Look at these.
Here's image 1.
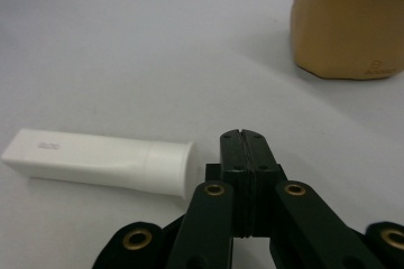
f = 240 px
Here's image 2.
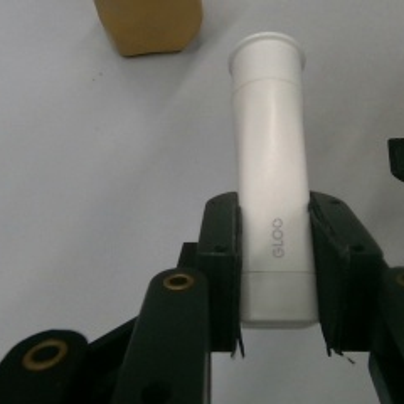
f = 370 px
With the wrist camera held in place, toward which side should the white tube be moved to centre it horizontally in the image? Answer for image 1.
Right
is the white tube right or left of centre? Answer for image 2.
Right
